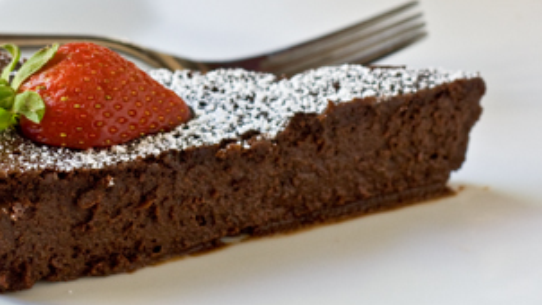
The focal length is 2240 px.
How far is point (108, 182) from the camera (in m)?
0.444
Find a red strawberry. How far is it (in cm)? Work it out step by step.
Location: (99, 101)
Opposite edges: (22, 90), (187, 106)
Span in pixels = sqrt((187 - 22)^2 + (106 - 90)^2) = 166 px
True span ≈ 3.3 cm
Depth = focal length * true span / span in pixels = 2240 * 3.3 / 166 = 44.5 cm
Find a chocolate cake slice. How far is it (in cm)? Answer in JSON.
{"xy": [203, 167], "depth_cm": 45.5}
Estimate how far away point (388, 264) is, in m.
0.450
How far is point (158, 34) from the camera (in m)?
0.536
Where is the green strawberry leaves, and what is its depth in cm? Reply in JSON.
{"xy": [0, 94], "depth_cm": 44.9}
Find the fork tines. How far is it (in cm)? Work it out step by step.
Location: (352, 42)
Opposite edges: (259, 69), (424, 20)
Span in pixels = sqrt((424 - 259)^2 + (69 - 20)^2) = 172 px
True span ≈ 4.0 cm
Depth = focal length * true span / span in pixels = 2240 * 4.0 / 172 = 52.1 cm
